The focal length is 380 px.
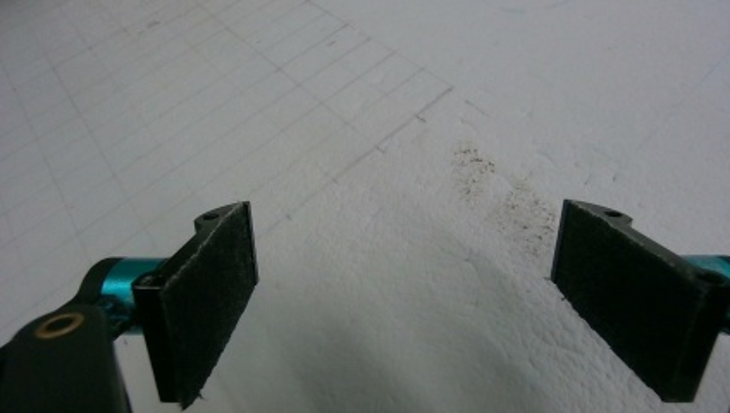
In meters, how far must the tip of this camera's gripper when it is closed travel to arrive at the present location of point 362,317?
0.033

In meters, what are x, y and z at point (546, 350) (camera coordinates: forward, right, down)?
(0.110, 0.054, 0.043)

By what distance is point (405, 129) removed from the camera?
0.531ft

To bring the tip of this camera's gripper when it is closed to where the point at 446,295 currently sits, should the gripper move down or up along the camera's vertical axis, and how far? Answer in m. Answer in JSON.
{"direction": "down", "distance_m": 0.023}

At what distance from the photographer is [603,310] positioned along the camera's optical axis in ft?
0.259

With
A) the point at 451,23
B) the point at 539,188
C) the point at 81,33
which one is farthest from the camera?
the point at 81,33

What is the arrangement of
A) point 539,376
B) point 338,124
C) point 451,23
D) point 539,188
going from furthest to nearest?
point 451,23, point 338,124, point 539,188, point 539,376

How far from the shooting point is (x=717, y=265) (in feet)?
0.222

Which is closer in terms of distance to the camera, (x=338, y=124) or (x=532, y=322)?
(x=532, y=322)

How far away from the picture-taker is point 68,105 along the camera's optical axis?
0.678ft

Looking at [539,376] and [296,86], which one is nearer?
[539,376]

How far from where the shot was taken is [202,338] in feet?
0.231

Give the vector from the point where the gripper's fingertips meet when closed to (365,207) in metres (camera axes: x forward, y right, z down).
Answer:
(0.032, -0.008, -0.006)

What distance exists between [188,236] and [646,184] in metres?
0.173

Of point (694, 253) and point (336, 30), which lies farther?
point (336, 30)

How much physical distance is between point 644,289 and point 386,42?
0.168 metres

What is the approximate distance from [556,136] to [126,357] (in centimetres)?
17.6

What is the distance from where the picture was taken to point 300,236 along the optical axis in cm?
14.2

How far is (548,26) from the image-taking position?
0.184 metres

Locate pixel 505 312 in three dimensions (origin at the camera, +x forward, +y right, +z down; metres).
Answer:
(0.117, 0.044, 0.033)

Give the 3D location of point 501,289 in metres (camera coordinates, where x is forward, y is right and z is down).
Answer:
(0.121, 0.044, 0.027)

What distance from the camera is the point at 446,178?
5.76 inches

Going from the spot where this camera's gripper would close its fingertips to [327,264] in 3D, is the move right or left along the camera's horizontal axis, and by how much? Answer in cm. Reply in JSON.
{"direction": "left", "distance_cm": 2.2}

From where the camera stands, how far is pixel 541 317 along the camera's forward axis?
4.52 inches

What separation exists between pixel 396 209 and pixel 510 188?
0.043 metres

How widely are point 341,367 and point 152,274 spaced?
70 mm

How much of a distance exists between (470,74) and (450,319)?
0.375ft
